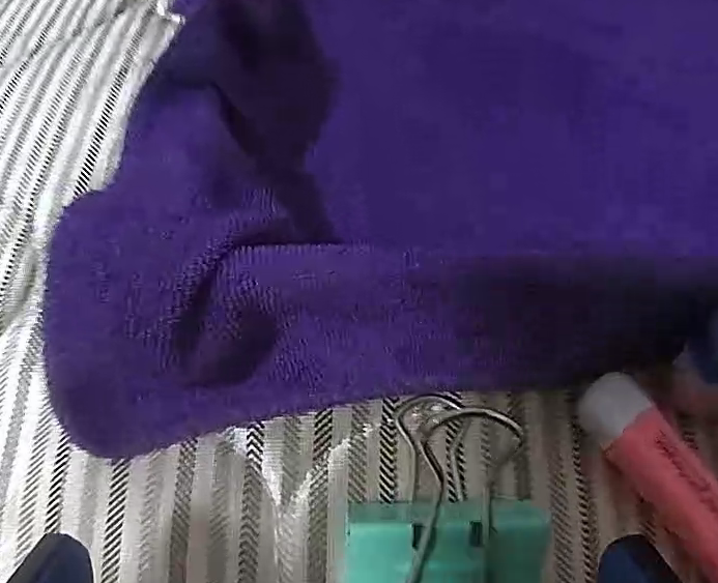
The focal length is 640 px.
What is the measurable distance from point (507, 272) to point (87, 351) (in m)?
0.087

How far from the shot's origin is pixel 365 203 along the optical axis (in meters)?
0.178

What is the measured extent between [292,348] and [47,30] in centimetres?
20.4

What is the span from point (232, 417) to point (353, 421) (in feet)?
0.094

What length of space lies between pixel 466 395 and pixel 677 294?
0.056 meters

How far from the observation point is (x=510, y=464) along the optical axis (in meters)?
0.143

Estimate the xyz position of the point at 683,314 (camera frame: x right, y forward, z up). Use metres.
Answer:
(0.075, 0.133, -0.004)

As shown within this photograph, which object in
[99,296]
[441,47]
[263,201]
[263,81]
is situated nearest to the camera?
[99,296]

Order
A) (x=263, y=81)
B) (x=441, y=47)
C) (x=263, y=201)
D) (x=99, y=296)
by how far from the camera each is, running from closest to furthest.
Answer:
1. (x=99, y=296)
2. (x=263, y=201)
3. (x=263, y=81)
4. (x=441, y=47)

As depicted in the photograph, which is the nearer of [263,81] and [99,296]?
[99,296]

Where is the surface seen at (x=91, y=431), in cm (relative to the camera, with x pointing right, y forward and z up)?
(-6.0, 13.1, -3.0)

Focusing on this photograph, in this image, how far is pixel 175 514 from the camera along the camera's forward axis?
5.26 inches

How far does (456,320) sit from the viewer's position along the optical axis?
0.442 ft

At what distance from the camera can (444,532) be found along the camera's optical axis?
0.117m

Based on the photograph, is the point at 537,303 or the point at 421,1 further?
the point at 421,1

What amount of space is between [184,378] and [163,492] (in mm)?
30

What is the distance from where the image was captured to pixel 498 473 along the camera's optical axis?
0.465 ft

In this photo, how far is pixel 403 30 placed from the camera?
0.223 m

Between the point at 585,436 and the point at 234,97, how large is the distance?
0.124 m

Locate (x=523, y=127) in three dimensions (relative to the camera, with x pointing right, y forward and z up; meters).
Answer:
(0.053, 0.197, 0.054)

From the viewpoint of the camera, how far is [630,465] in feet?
0.446

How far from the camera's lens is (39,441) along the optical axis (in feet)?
0.464
